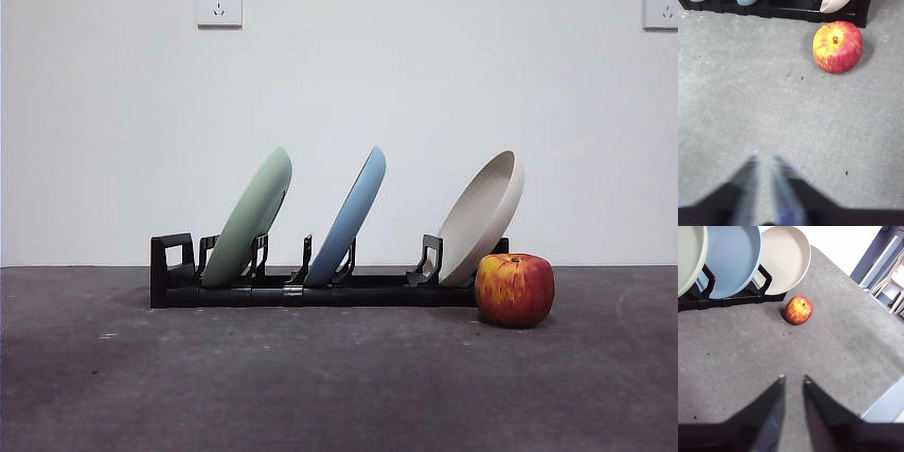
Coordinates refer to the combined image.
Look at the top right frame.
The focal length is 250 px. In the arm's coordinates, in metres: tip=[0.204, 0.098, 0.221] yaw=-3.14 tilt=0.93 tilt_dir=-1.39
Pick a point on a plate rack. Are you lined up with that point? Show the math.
Plate rack: at (805, 3)
Going straight down, the gripper lands at: (801, 217)
Offset right in the picture ≈ 0.035 m
Offset up in the picture ≈ 0.373 m
Picture right, in the arm's axes = (cos(yaw), sin(yaw)) = (cos(-3.14), sin(-3.14)) = (-1.000, -0.002)
Picture up, in the arm's axes = (-sin(yaw), cos(yaw)) = (0.002, -1.000)
Move = offset right * picture right + offset up * picture up = 0.035 * (-1.000, -0.002) + 0.373 * (0.002, -1.000) = (-0.034, -0.373) m
New position = tip + move = (0.204, 0.098) + (-0.034, -0.373) = (0.170, -0.275) m
Length of the move = sqrt((-0.034)^2 + (-0.373)^2) = 0.375 m
Lined up (within 0.02 m)? 0.375 >= 0.02, so no
